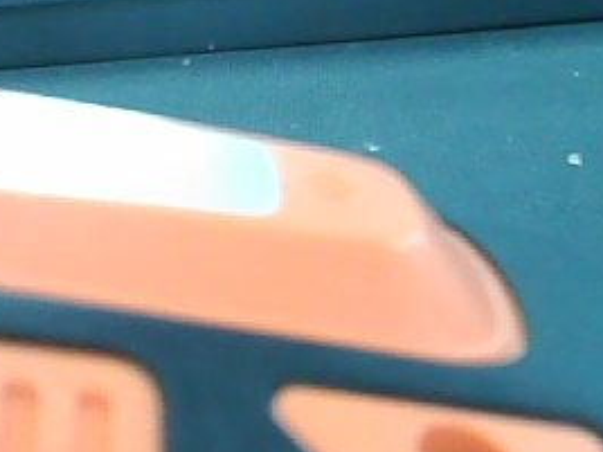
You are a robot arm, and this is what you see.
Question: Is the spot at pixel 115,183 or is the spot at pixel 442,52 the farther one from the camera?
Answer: the spot at pixel 442,52

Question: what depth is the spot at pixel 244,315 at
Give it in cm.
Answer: approx. 7.0 centimetres

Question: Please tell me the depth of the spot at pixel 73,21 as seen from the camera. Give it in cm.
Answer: approx. 72.3 centimetres

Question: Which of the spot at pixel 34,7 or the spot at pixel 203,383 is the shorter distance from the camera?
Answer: the spot at pixel 203,383

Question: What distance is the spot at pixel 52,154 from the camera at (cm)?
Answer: approx. 8.1 centimetres

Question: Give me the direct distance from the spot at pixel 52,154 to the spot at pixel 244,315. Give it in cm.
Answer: approx. 2.2 centimetres

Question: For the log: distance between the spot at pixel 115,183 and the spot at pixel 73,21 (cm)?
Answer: approx. 67.1 centimetres

